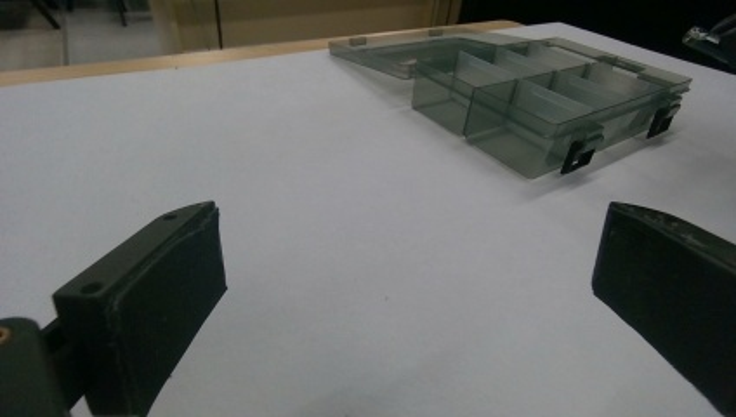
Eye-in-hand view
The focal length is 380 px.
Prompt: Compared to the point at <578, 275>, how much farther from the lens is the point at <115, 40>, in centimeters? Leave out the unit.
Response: 218.9

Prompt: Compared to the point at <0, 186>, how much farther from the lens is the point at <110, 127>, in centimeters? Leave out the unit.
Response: 5.5

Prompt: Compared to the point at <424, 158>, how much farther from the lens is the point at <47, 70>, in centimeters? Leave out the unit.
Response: 11.2

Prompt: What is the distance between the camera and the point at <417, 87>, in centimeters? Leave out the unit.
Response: 30.6

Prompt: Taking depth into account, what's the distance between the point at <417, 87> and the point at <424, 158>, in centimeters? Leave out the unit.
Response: 7.7

